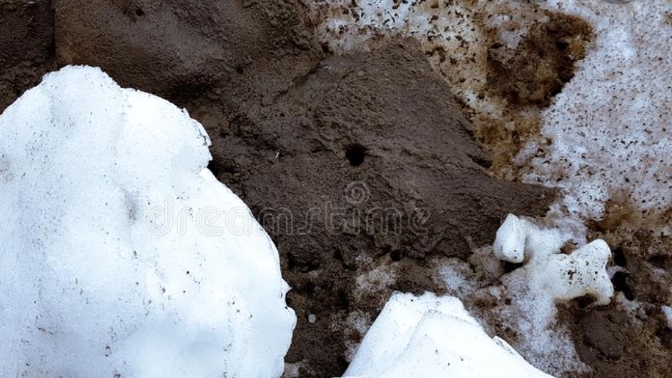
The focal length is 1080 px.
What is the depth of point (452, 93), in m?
1.174
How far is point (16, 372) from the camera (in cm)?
94.8
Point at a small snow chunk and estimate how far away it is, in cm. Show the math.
Position in the image: (510, 240)
Edge pixels: (507, 261), (515, 216)
Span in pixels = √((515 − 507)² + (261 − 216)²) = 46 px
Physical span ≈ 4.8 cm
Depth = focal length × physical span / span in pixels = 1080 × 4.8 / 46 = 112.7 cm
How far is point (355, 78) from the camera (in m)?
1.150
